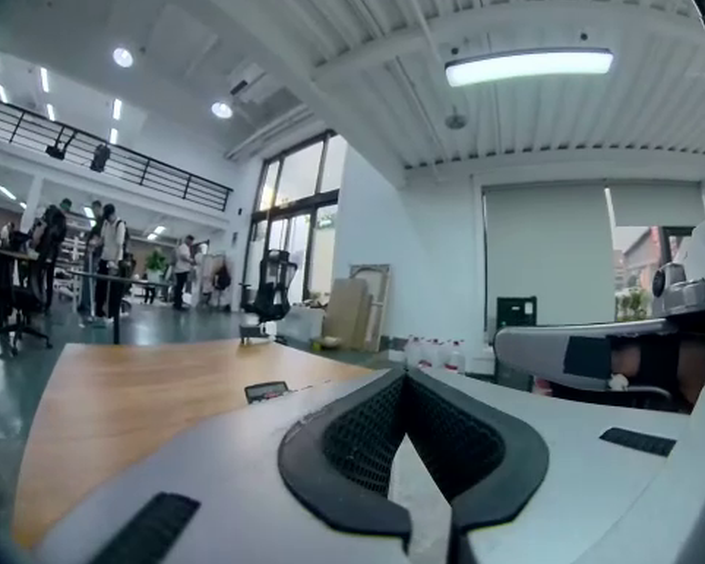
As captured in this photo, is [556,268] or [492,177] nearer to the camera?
[556,268]

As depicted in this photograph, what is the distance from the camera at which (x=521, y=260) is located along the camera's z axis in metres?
2.16

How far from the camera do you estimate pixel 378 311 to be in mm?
2914

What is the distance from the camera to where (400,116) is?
1.88m

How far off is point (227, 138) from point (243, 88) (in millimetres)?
2307

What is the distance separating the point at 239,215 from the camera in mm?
5833

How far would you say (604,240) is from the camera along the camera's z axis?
1.53 m

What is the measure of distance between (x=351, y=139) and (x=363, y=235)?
150.3 cm

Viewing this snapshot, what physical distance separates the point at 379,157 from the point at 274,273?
6.126 ft

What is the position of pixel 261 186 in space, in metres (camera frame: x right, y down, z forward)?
(-2.630, -2.594, 5.819)

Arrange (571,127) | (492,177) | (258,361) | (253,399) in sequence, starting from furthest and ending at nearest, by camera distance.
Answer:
(492,177), (571,127), (258,361), (253,399)

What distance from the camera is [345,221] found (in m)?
3.56

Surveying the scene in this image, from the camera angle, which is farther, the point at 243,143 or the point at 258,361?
the point at 243,143

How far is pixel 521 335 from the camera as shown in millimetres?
108

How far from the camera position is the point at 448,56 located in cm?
105.7

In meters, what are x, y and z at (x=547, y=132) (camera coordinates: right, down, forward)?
(2.058, -1.636, 1.485)

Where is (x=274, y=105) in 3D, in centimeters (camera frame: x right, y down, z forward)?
(-205.2, -406.9, 433.9)

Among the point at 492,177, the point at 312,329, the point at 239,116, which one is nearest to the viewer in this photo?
the point at 492,177

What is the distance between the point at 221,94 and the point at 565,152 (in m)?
6.74

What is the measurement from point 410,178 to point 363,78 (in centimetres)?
168.8

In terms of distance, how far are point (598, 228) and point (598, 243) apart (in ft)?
0.62

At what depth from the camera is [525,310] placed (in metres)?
1.59

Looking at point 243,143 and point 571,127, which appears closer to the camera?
point 571,127
